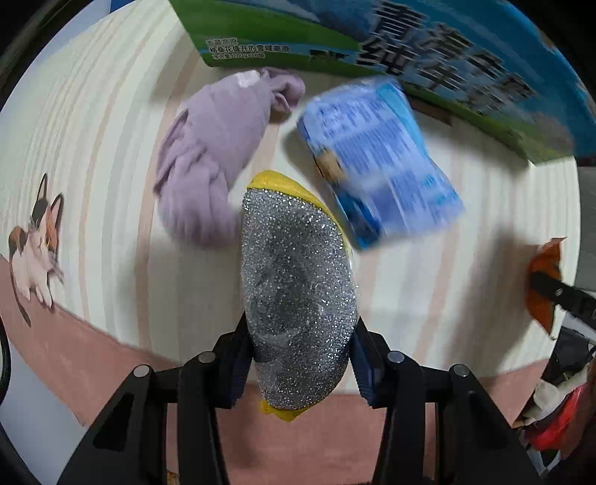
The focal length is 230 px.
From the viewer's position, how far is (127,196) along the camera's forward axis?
15.7 cm

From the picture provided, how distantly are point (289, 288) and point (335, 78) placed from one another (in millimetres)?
173

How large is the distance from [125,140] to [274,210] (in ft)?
0.605

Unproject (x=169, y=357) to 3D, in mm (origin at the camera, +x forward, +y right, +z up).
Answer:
(176, -126, -103)

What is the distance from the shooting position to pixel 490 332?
18.8 centimetres

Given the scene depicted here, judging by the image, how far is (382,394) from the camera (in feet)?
0.209

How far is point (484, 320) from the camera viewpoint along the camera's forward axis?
185mm

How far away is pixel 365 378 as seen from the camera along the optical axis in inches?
2.93

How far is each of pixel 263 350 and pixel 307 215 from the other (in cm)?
6.3

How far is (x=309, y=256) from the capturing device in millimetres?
95

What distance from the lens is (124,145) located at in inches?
5.96

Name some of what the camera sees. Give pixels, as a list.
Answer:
- lilac cloth (212, 149)
- blue packet (380, 160)
- orange bag (541, 306)

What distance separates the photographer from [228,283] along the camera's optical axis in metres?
0.171

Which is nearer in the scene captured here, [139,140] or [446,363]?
[139,140]

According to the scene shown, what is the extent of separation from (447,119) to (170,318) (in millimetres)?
313

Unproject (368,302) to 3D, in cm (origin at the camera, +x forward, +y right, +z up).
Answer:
(17.6, 5.5, -4.3)

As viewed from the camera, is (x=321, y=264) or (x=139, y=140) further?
(x=139, y=140)

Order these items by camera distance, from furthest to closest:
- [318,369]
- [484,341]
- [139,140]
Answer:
[484,341], [139,140], [318,369]
